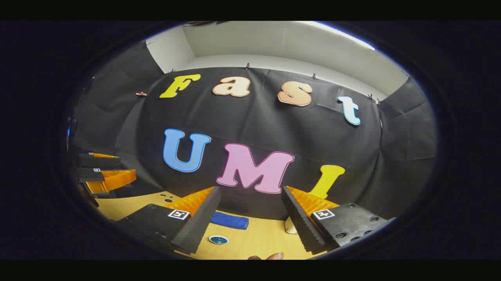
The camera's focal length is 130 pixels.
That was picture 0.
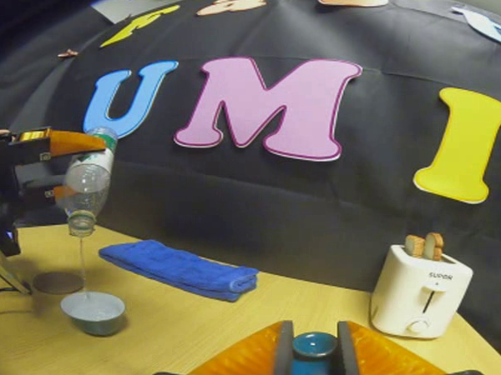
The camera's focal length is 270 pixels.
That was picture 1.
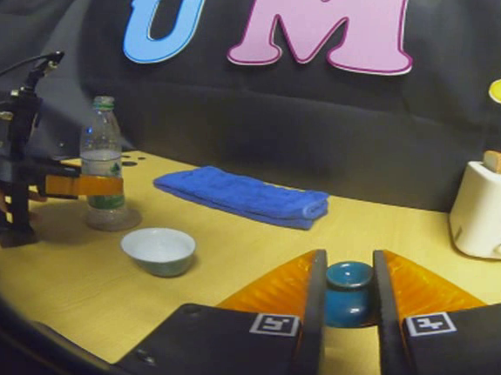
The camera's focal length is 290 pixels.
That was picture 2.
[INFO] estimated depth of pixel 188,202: 0.52 m
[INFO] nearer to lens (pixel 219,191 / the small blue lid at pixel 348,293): The small blue lid at pixel 348,293
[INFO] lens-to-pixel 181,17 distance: 0.61 m
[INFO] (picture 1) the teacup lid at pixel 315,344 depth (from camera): 0.11 m
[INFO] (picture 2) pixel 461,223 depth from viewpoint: 0.32 m
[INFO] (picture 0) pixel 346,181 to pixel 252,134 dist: 0.72 m
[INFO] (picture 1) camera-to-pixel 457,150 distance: 0.42 m
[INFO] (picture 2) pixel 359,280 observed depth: 0.12 m
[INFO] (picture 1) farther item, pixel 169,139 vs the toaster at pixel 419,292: Pixel 169,139
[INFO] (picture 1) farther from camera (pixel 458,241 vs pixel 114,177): Pixel 114,177
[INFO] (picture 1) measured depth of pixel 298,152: 0.54 m
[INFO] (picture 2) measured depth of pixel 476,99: 0.35 m
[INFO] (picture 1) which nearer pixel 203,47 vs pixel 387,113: Pixel 387,113
